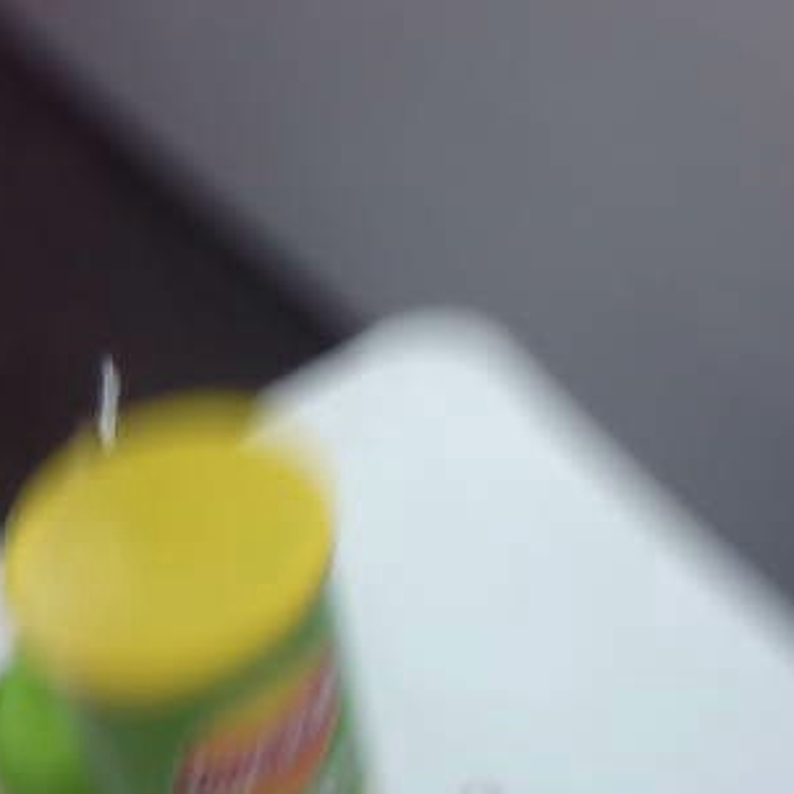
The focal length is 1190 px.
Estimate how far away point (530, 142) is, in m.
1.132
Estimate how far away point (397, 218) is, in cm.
141.9
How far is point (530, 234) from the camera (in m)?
1.205
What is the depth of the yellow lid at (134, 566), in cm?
24.9
